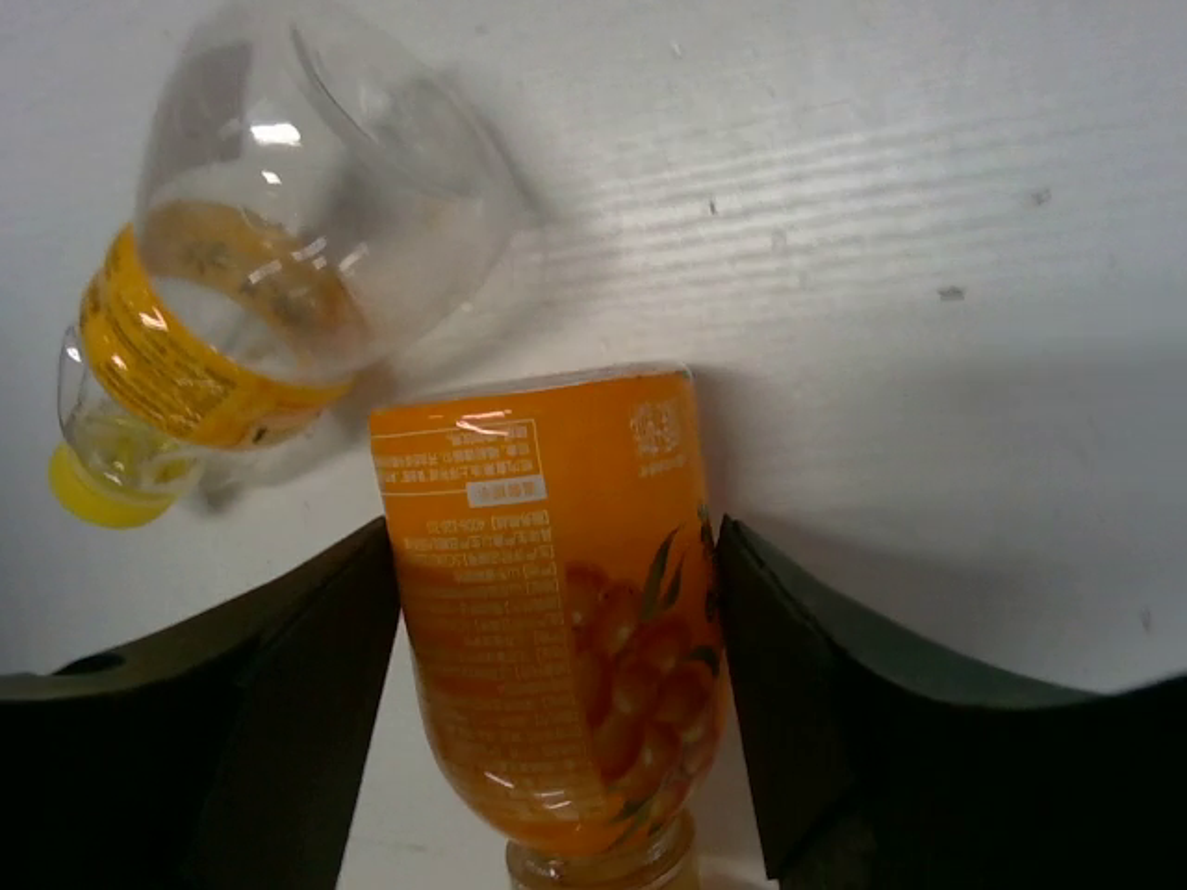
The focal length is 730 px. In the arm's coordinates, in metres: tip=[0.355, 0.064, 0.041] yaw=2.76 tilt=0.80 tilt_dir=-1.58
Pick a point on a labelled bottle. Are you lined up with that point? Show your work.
Labelled bottle: pixel (549, 529)
Going straight down, the gripper lands at: (563, 536)
Error right in the image ≈ 0.010 m
Error up in the image ≈ 0.009 m
Image right, in the arm's axes = (cos(yaw), sin(yaw)) = (cos(2.76), sin(2.76)) = (-0.928, 0.372)
Image up, in the arm's axes = (-sin(yaw), cos(yaw)) = (-0.372, -0.928)
Move = error right × image right + error up × image up = 0.010 × (-0.928, 0.372) + 0.009 × (-0.372, -0.928) = (-0.013, -0.005) m
New position = tip + move = (0.355, 0.064) + (-0.013, -0.005) = (0.342, 0.059) m
Length of the move = √((-0.013)² + (-0.005)²) = 0.014 m
Lined up (within 0.02 m)? 0.014 < 0.02, so yes
